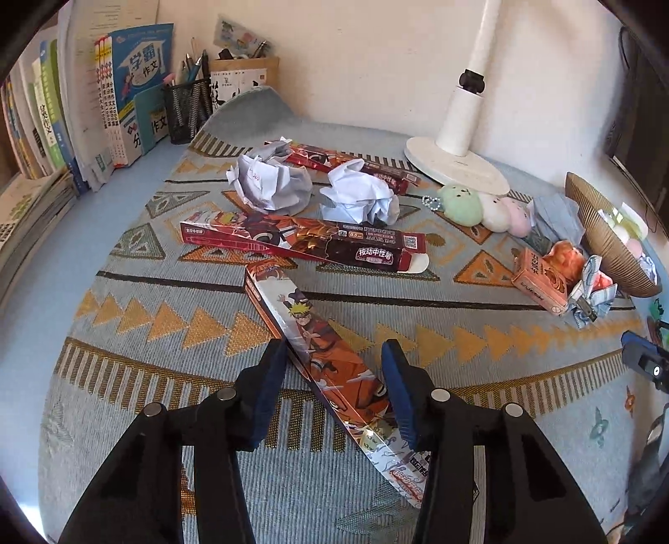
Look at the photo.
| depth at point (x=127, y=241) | 16.5 centimetres |
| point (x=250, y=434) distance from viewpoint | 6.3 centimetres |
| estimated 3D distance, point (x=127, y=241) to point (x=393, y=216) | 22.0 centimetres |
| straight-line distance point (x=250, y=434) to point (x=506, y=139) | 53.3 centimetres |
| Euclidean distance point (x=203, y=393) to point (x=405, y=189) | 23.8 centimetres |
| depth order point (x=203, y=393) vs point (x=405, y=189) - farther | point (x=405, y=189) |
